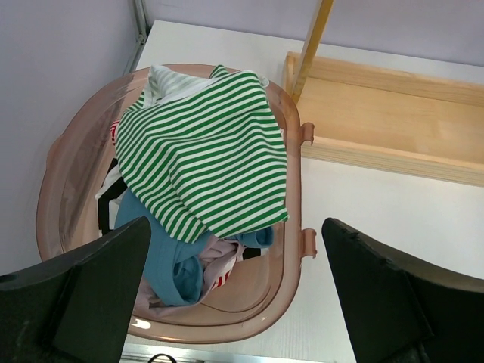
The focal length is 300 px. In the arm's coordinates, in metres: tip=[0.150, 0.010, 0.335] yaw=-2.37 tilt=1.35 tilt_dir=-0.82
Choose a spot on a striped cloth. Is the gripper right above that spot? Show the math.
Striped cloth: at (200, 151)
Spot straight below the gripper: (222, 297)
Gap right in the image ≈ -0.035 m
Gap up in the image ≈ 0.140 m
Image right, in the arm's axes = (cos(yaw), sin(yaw)) = (cos(-2.37), sin(-2.37)) = (-0.717, -0.697)
Image up, in the arm's axes = (-sin(yaw), cos(yaw)) = (0.697, -0.717)
Move = gap right * image right + gap up * image up = -0.035 * (-0.717, -0.697) + 0.140 * (0.697, -0.717) = (0.123, -0.076) m
Target = tip + move = (0.150, 0.010) + (0.123, -0.076) = (0.273, -0.066) m
Length of the move = sqrt(0.123^2 + (-0.076)^2) = 0.145 m
Lined up (within 0.02 m)? 0.145 >= 0.02, so no
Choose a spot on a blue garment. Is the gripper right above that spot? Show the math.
Blue garment: at (174, 270)
Spot straight below the gripper: (222, 297)
Gap right in the image ≈ -0.064 m
Gap up in the image ≈ 0.025 m
Image right, in the arm's axes = (cos(yaw), sin(yaw)) = (cos(-2.37), sin(-2.37)) = (-0.717, -0.697)
Image up, in the arm's axes = (-sin(yaw), cos(yaw)) = (0.697, -0.717)
Move = gap right * image right + gap up * image up = -0.064 * (-0.717, -0.697) + 0.025 * (0.697, -0.717) = (0.063, 0.027) m
Target = tip + move = (0.150, 0.010) + (0.063, 0.027) = (0.213, 0.037) m
Length of the move = sqrt(0.063^2 + 0.027^2) = 0.069 m
Lined up (within 0.02 m)? 0.069 >= 0.02, so no
